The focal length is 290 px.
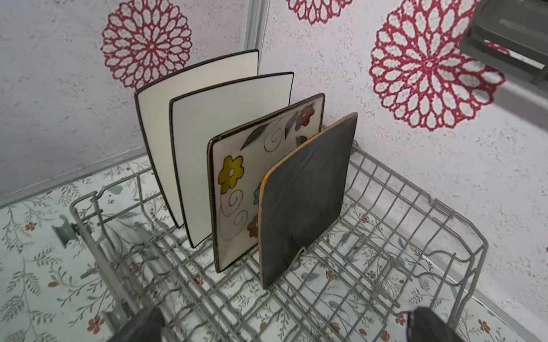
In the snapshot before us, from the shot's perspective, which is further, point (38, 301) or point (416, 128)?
point (416, 128)

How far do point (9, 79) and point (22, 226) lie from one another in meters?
0.201

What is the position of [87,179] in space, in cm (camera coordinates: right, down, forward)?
(-31.9, 1.2, 51.7)

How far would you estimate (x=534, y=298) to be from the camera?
18.80 inches

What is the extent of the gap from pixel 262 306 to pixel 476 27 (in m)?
0.415

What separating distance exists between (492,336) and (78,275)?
0.613 metres

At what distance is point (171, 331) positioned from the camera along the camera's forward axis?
0.376 meters

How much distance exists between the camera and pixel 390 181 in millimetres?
570

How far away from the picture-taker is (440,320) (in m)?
0.083

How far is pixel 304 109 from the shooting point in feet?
1.331

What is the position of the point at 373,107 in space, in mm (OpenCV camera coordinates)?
(195, -117, 555)

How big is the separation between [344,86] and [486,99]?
0.246 meters

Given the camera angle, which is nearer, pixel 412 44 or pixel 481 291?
pixel 412 44

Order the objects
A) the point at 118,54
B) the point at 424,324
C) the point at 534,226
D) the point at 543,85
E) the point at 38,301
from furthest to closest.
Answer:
the point at 118,54 > the point at 534,226 > the point at 38,301 > the point at 543,85 > the point at 424,324

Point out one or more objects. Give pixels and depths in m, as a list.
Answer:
- dark brown plate (306, 198): 0.410 m

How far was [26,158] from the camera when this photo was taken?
0.515 meters

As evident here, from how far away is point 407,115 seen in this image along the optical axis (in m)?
0.515

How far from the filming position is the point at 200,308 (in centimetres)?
39.6
